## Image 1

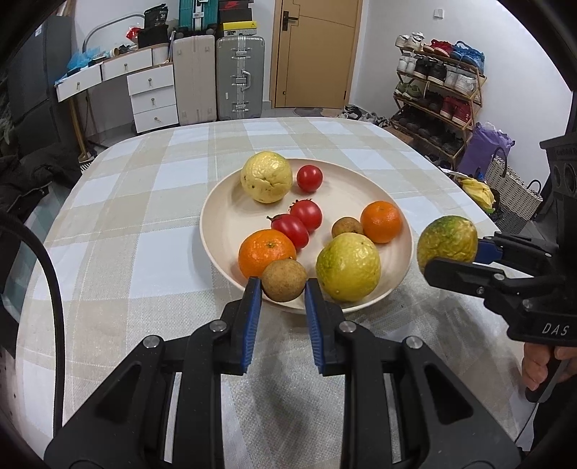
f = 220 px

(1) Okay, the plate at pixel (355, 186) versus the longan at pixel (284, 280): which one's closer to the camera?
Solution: longan
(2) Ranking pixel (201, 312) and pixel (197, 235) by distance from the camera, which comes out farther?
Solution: pixel (197, 235)
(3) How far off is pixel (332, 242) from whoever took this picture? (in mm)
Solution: 170
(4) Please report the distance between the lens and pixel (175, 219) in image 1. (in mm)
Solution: 244
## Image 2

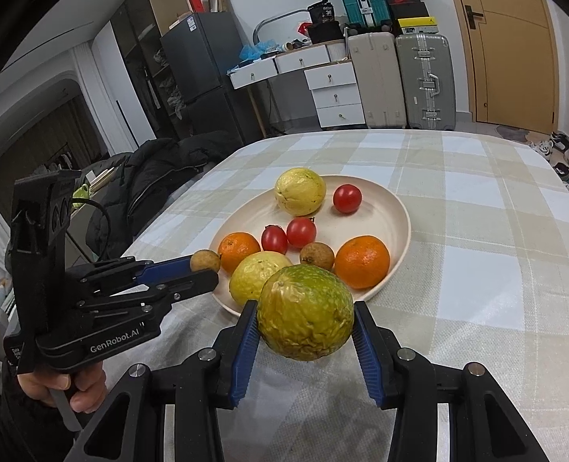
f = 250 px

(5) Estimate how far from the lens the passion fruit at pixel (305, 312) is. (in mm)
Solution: 91
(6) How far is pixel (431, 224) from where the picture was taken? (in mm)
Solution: 215
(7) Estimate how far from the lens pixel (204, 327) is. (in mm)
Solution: 208
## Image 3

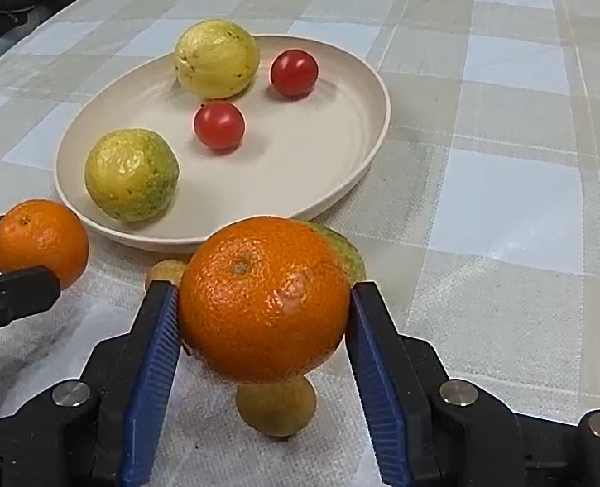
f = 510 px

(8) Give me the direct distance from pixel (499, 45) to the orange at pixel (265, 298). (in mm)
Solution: 335
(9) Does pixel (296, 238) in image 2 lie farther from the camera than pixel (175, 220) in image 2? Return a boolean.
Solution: False
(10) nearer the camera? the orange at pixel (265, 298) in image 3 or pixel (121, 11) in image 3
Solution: orange at pixel (265, 298) in image 3
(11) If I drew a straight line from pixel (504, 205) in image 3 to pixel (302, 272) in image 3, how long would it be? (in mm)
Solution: 172
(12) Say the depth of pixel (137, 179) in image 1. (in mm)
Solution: 301
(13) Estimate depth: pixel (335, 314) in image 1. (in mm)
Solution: 88
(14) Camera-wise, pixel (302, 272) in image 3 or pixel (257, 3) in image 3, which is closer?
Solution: pixel (302, 272) in image 3
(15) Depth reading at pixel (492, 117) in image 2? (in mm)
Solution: 1327
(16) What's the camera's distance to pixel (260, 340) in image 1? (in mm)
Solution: 157
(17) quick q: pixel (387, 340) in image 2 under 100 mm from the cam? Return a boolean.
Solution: True
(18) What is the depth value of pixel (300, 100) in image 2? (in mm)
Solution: 1988
